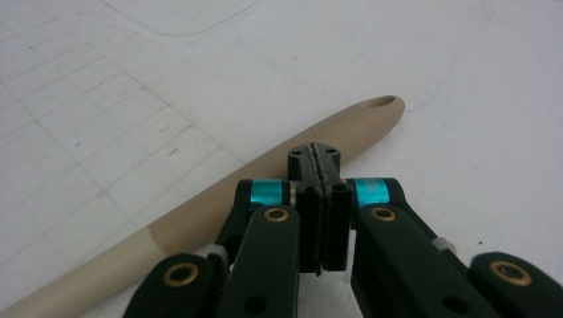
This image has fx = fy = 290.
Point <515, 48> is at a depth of 18.1 cm.
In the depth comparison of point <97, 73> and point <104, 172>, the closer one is point <104, 172>.
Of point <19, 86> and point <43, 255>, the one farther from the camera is point <19, 86>.
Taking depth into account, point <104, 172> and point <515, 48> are 24.4 cm apart.
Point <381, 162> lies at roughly 12.9 cm from the camera.
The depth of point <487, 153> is 13.4 cm.
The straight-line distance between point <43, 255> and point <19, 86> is 10.1 cm.
